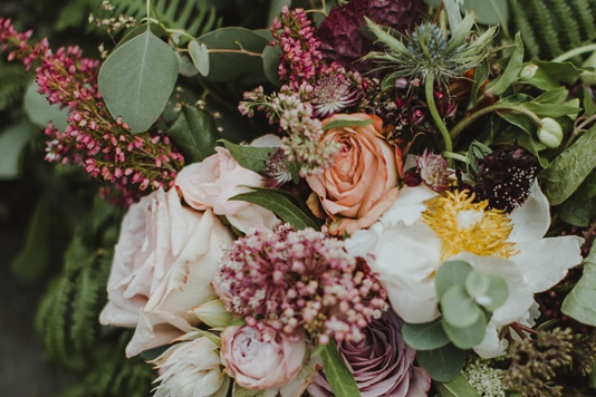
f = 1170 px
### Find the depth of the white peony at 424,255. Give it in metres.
0.515

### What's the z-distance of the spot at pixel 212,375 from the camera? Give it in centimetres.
53.7

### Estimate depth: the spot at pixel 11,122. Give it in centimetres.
77.7

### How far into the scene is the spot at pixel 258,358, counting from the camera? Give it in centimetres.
51.7

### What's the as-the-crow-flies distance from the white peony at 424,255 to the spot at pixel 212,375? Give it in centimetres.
11.3

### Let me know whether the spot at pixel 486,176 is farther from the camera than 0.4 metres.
yep

